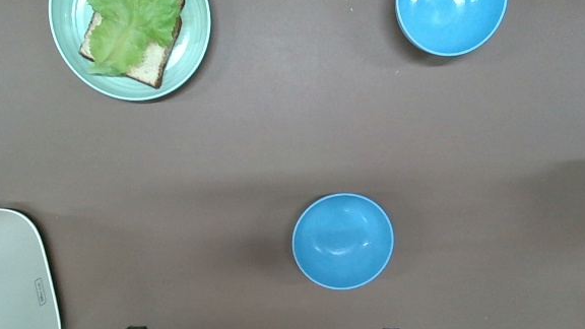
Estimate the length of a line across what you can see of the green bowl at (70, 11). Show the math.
Physical size ≈ 19.7 cm
Edges: (50, 20), (210, 20)
Apparent size = 210 − 50 = 160 px
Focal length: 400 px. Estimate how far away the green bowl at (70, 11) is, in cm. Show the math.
Depth = focal length × physical size ÷ apparent size = 400 × 19.7 ÷ 160 = 49.2 cm
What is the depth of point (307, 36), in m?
0.513
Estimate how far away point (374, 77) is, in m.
0.525
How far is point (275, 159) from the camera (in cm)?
54.5
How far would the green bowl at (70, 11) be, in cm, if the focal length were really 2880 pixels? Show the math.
Depth = focal length × physical size ÷ apparent size = 2880 × 19.7 ÷ 160 = 354.6 cm
